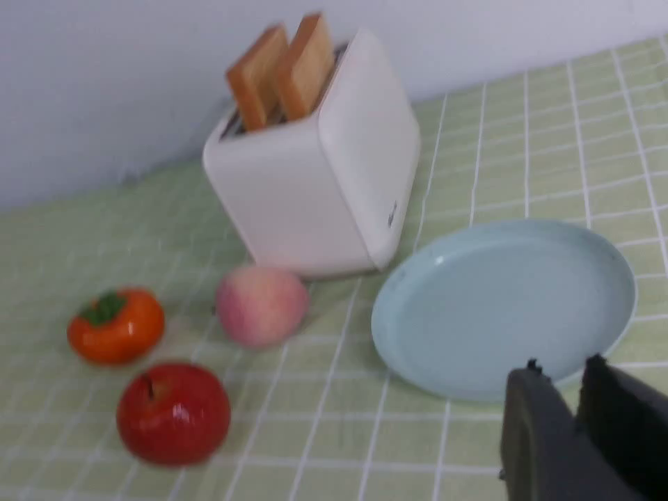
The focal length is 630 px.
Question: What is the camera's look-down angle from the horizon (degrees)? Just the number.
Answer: 33

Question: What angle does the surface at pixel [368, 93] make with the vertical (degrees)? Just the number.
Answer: 3

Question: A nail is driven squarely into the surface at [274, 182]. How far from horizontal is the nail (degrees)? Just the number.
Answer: 1

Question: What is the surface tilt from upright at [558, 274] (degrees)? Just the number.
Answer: 88

